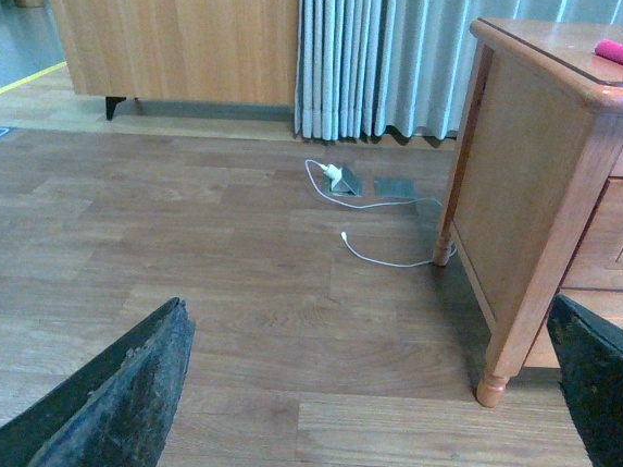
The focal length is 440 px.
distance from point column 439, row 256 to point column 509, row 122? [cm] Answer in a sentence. The distance is about 44.0cm.
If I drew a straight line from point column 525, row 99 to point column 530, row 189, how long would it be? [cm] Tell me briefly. Around 12.2cm, point to point.
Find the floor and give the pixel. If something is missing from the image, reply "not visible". column 192, row 235
